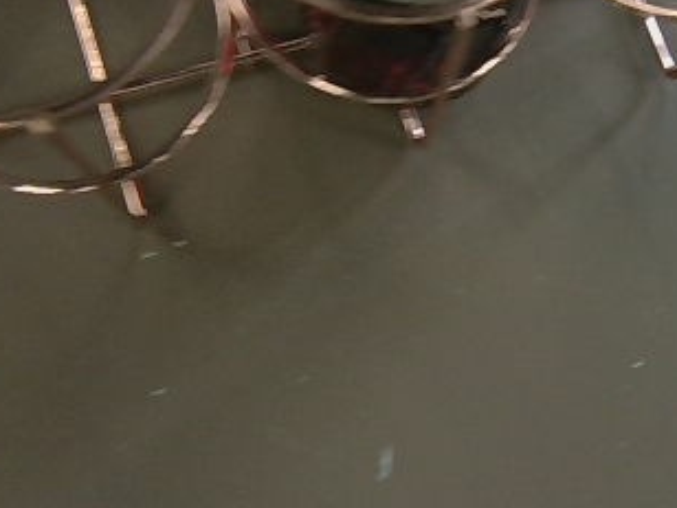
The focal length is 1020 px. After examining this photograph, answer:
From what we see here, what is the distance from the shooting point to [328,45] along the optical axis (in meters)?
0.286

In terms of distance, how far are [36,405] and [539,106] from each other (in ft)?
0.586

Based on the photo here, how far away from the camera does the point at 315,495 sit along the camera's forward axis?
30.9 cm

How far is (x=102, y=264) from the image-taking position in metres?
0.320

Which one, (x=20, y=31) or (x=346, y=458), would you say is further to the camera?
(x=20, y=31)

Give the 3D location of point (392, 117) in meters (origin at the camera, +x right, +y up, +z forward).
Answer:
(0.017, 0.044, 0.329)

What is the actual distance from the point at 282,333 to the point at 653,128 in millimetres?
138

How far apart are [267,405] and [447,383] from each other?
2.13 inches

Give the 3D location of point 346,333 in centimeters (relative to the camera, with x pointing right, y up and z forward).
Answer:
(0.3, -2.4, 31.7)

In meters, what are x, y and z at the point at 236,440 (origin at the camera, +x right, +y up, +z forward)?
(-0.029, -0.054, 0.311)

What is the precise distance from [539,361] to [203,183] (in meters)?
0.118

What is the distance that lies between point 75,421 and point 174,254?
55 millimetres

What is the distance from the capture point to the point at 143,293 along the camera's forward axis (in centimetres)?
31.8

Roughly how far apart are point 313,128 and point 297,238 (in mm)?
36

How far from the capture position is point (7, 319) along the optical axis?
316mm

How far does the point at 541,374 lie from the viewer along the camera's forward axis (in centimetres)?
31.6

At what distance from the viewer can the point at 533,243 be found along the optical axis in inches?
12.70

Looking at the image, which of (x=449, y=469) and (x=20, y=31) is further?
(x=20, y=31)

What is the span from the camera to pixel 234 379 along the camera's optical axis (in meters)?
0.314

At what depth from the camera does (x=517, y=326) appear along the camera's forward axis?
318 mm
